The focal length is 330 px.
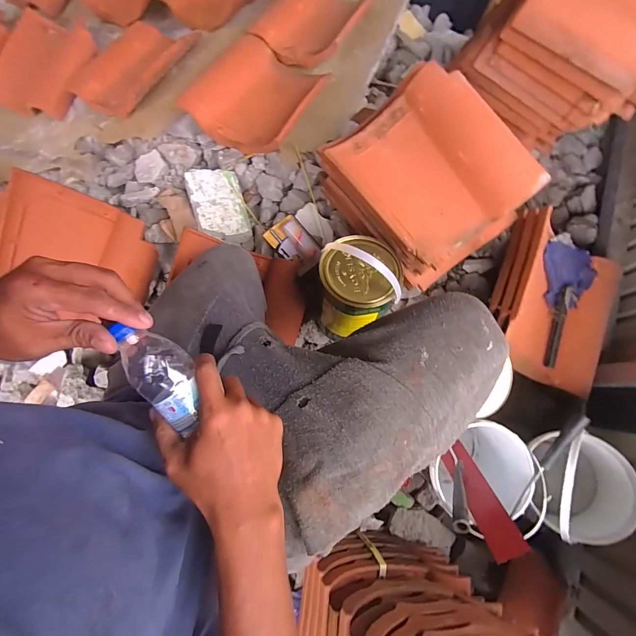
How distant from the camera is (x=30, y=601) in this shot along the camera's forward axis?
6.16 inches

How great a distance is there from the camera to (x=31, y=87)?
1.073 m

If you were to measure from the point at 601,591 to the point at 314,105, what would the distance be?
3.969 ft

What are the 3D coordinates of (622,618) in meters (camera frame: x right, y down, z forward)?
(0.565, 0.556, 0.620)

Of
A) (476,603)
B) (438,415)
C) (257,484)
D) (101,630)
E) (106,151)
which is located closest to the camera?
(101,630)

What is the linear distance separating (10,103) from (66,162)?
41.1 cm

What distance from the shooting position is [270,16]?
95.9 cm

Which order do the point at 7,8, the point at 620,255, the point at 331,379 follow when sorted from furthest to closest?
the point at 7,8, the point at 620,255, the point at 331,379

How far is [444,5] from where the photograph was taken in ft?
3.481

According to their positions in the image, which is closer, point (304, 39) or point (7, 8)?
point (304, 39)

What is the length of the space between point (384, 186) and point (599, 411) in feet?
2.830

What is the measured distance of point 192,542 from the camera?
1.023 feet

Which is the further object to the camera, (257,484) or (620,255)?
(620,255)

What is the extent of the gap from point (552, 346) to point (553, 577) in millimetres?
468

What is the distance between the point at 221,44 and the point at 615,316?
126.8 centimetres

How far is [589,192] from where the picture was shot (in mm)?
1002

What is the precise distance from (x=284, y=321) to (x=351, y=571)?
47.8cm

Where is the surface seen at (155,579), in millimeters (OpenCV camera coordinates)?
(-114, 183, 234)

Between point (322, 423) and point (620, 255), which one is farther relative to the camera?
point (620, 255)

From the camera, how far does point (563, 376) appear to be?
2.380ft

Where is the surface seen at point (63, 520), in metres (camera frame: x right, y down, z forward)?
(-0.156, 0.124, 0.205)

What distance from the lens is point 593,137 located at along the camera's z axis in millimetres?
1075

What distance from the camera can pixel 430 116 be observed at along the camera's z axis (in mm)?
656
